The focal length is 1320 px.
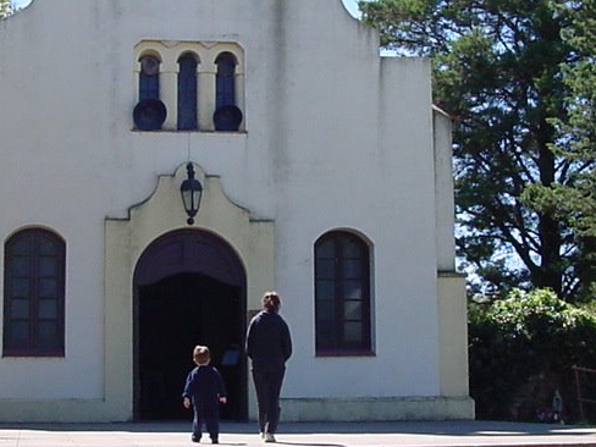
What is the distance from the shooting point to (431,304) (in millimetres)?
21097

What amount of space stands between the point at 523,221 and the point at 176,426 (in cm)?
1634

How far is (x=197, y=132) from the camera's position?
20555mm

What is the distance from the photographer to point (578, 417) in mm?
24387

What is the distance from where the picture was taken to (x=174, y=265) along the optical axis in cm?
2018

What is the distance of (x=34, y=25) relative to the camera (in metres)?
20.3

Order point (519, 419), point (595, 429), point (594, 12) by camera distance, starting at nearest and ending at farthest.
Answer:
point (595, 429)
point (519, 419)
point (594, 12)

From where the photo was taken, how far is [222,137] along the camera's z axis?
20634 mm

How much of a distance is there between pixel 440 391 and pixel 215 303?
12.7 ft

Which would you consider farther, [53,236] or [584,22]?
[584,22]

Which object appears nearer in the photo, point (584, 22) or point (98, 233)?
point (98, 233)

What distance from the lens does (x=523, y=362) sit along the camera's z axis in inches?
961

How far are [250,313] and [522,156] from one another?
15198mm

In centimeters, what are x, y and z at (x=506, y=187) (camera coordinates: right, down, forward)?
(515, -91, 3321)

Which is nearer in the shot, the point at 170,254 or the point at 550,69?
the point at 170,254

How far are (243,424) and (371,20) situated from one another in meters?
18.6

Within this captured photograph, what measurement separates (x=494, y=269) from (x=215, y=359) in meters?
13.4

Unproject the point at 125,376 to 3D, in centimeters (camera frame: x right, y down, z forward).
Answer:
(-260, 231, 1983)

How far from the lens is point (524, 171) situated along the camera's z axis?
33.6 meters

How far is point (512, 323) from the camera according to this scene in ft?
80.6

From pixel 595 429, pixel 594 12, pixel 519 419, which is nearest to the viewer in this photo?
pixel 595 429

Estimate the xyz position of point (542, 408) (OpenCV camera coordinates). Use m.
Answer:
(4.37, 3.31, 24.19)

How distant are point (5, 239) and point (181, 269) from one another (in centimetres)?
273
